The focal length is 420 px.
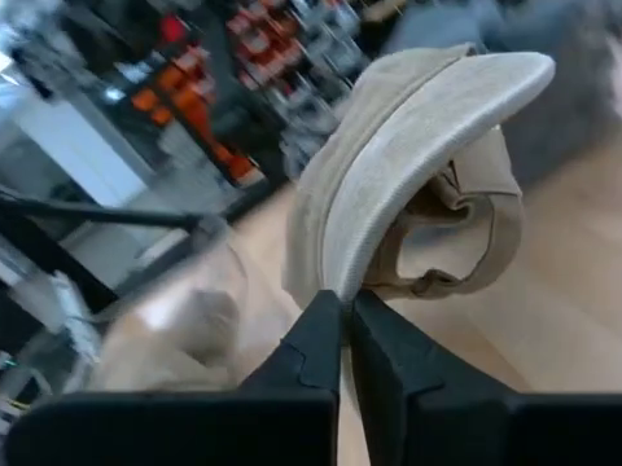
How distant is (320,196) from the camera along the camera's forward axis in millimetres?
131

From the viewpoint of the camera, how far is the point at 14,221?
58.7 centimetres

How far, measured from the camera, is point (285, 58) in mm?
2100

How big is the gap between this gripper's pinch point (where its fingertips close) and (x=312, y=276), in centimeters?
1.9

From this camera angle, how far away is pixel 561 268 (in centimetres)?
25.2

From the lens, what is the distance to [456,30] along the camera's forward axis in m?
0.258

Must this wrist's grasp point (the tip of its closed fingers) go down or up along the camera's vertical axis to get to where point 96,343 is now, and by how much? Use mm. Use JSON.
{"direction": "down", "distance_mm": 143}

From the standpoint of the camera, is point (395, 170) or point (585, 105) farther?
point (585, 105)

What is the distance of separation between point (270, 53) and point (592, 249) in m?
2.092

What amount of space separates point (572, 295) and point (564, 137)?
0.426 ft

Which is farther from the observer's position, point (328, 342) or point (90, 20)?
point (90, 20)

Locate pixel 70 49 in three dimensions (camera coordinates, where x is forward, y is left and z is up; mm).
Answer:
(360, 212, 162)

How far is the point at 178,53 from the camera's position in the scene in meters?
2.252

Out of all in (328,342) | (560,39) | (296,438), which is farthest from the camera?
(560,39)

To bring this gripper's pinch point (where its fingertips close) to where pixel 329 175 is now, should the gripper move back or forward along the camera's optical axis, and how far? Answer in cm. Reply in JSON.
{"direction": "forward", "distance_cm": 2.2}

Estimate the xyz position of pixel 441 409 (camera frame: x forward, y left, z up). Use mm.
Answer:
(51, -16, -22)

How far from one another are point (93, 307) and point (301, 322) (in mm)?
672

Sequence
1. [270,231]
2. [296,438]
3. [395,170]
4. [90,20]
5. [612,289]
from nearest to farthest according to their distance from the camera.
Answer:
[296,438]
[395,170]
[612,289]
[90,20]
[270,231]

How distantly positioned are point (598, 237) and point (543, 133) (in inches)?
3.44

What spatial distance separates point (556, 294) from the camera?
24.1 cm

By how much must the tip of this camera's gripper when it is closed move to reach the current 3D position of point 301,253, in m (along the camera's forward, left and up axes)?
(0.025, 0.011, 0.013)

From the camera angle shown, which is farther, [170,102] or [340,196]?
[170,102]

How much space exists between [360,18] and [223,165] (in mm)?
1184

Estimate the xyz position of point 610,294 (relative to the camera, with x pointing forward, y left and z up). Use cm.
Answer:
(22.3, -15.9, -3.3)

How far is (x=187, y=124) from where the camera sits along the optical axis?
8.200 feet

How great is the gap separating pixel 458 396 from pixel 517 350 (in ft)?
0.657

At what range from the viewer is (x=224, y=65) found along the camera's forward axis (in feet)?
1.987
